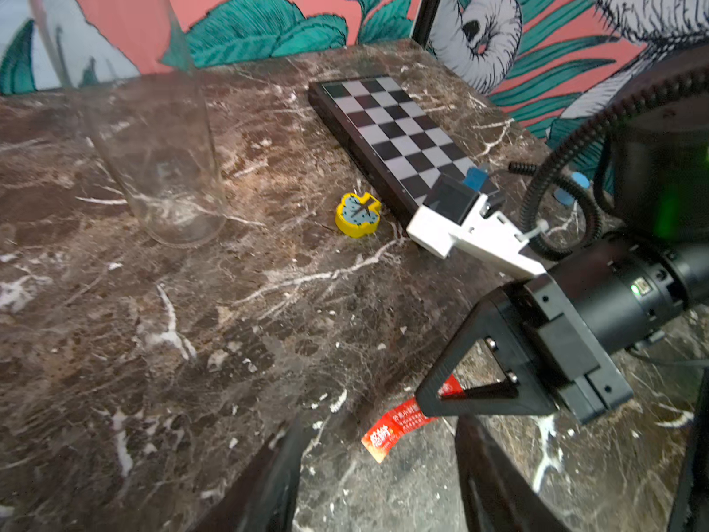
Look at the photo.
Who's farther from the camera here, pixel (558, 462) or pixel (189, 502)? pixel (558, 462)
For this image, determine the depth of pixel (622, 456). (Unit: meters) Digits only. 0.261
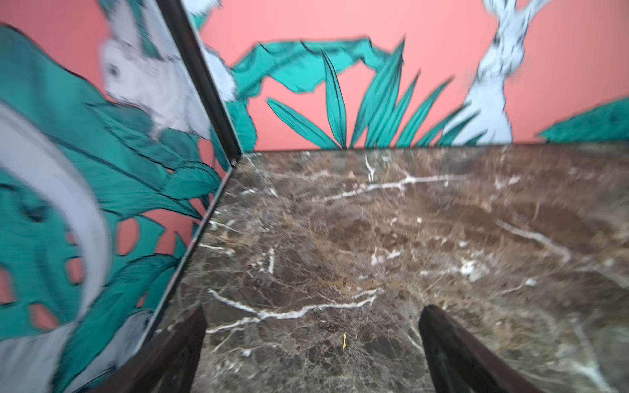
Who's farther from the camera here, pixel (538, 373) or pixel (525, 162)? pixel (525, 162)
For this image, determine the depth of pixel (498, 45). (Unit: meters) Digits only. 0.358
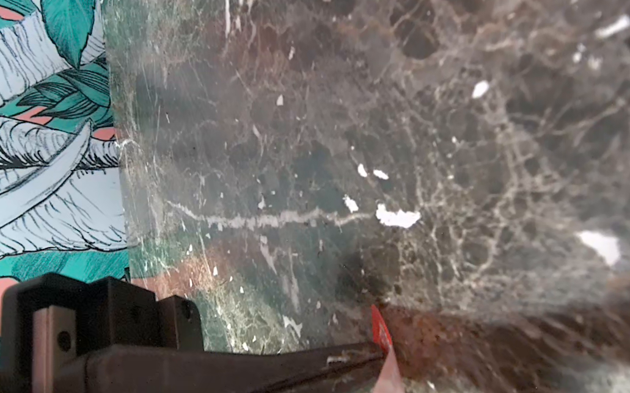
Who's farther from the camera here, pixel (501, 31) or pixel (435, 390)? pixel (435, 390)
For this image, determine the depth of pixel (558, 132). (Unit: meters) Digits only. 0.077
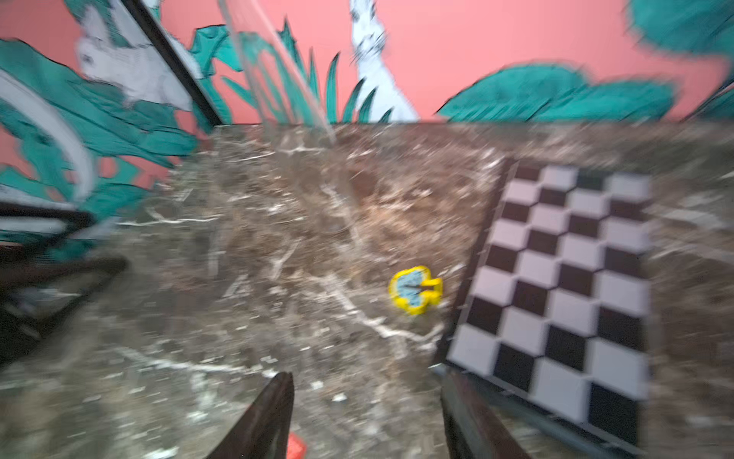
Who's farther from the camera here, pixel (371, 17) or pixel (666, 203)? pixel (371, 17)
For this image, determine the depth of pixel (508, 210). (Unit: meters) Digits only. 0.299
